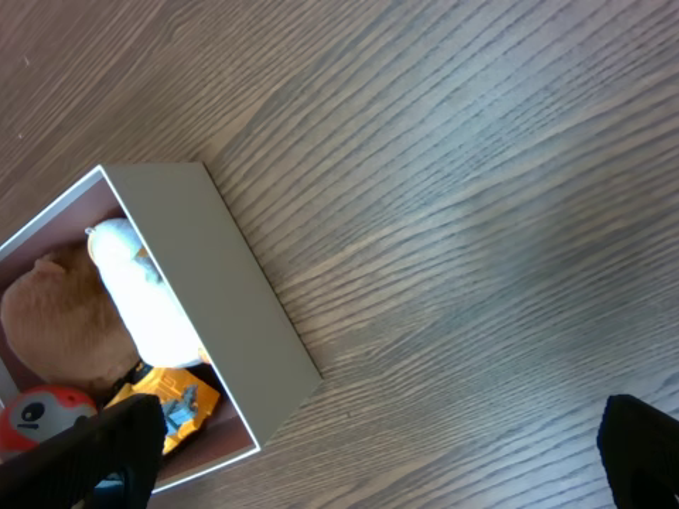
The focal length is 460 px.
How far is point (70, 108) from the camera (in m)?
0.375
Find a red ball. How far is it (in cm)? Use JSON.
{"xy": [50, 407], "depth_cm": 31.6}
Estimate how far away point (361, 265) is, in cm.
32.4
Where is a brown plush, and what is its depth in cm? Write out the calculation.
Position in the image: (70, 338)
Endpoints: (33, 267), (97, 396)
Apparent span = sqrt((97 - 33)^2 + (396 - 267)^2) = 144 px
Physical span ≈ 10.5 cm
Depth = focal length * physical span / apparent span = 460 * 10.5 / 144 = 33.5 cm
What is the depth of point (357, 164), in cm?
31.0
